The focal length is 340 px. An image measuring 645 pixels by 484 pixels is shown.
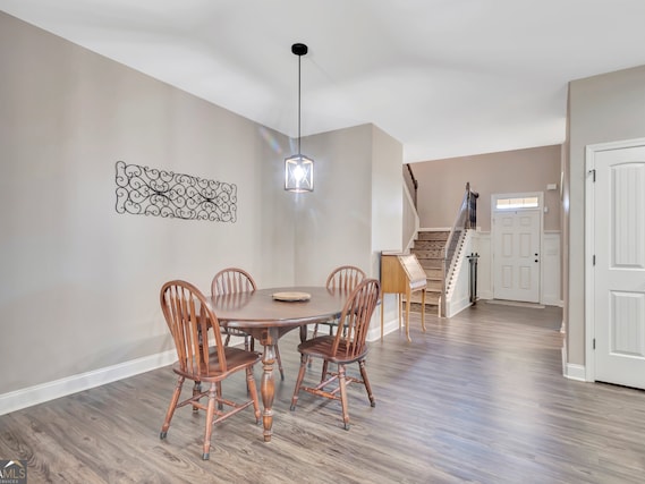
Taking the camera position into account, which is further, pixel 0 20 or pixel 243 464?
pixel 0 20

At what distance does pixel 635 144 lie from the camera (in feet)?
9.29

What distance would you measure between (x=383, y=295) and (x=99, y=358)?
3.09 m

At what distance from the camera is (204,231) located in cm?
362

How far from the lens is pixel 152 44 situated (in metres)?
2.64

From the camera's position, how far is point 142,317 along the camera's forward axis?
10.1 ft

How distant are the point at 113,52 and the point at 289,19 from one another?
153 cm

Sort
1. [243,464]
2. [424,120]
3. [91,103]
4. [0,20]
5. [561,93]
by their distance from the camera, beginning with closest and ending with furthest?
[243,464]
[0,20]
[91,103]
[561,93]
[424,120]

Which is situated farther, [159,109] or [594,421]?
[159,109]

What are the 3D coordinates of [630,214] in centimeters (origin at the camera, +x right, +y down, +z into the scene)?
(254, -23, 286)

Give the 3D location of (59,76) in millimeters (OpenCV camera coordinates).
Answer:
(-1977, -1244, 2537)

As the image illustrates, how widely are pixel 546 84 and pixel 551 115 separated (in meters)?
0.88

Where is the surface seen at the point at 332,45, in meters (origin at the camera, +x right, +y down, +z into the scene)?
(0.08, -1.51, 2.64)

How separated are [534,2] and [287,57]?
174cm

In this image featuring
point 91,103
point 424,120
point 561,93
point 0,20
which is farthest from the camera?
point 424,120

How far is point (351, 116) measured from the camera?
4037mm

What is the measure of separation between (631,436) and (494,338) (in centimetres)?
218

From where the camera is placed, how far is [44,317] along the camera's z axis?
246cm

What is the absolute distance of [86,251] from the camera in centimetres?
268

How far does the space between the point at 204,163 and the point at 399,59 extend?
7.03 ft

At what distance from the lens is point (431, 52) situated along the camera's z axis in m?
2.70

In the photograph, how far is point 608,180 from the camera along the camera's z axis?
2930mm

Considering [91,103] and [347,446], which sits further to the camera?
[91,103]
